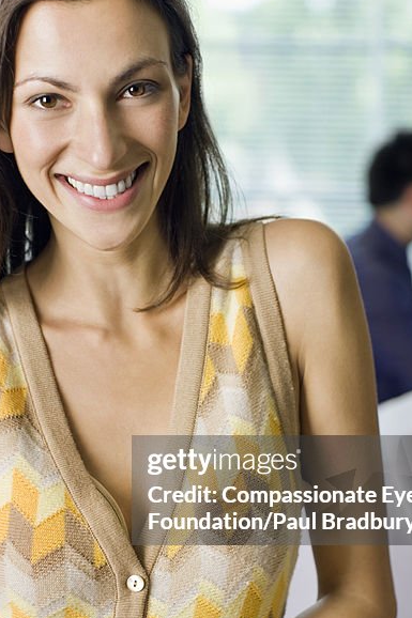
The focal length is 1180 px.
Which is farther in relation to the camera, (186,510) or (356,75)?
(356,75)

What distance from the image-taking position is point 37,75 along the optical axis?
103cm

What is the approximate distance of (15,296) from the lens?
115cm

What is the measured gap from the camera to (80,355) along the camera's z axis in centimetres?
115

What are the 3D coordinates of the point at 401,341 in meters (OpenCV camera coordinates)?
(0.46, 0.08, 2.79)

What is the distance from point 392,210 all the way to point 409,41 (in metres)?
1.36

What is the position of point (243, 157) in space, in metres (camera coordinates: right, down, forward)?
(0.14, -0.56, 4.34)

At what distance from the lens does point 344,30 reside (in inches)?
167

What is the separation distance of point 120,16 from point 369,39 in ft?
11.0

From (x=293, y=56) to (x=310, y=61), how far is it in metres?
0.06

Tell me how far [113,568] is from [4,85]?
440 mm

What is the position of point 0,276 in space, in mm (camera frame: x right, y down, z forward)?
(-205, -33, 1181)

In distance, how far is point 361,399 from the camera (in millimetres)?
1119

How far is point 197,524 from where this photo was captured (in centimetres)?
106

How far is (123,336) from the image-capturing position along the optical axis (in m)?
1.17

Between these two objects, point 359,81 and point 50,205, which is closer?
point 50,205

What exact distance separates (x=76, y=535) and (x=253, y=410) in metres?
0.19

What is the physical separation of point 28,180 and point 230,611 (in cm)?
42

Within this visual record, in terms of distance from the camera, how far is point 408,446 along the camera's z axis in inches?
60.9

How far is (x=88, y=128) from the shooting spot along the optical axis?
1028 millimetres

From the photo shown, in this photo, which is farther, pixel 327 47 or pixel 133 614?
pixel 327 47
